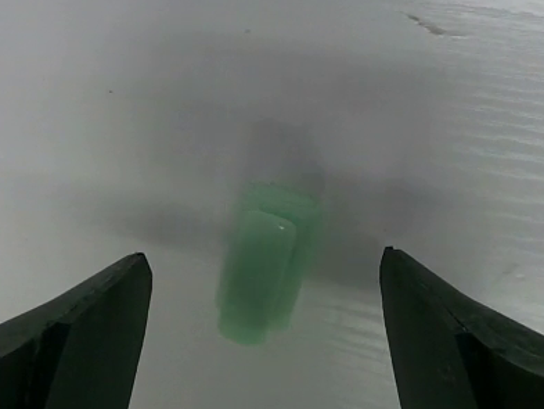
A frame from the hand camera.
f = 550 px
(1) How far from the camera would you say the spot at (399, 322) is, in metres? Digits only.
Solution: 0.124
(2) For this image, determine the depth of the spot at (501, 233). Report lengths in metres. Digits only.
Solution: 0.151
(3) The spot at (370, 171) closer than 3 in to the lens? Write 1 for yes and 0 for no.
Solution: 0
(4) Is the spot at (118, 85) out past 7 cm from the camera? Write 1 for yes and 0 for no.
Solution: 1
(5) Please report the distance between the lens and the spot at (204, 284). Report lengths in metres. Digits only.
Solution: 0.177
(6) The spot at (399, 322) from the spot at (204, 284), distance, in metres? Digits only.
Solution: 0.073
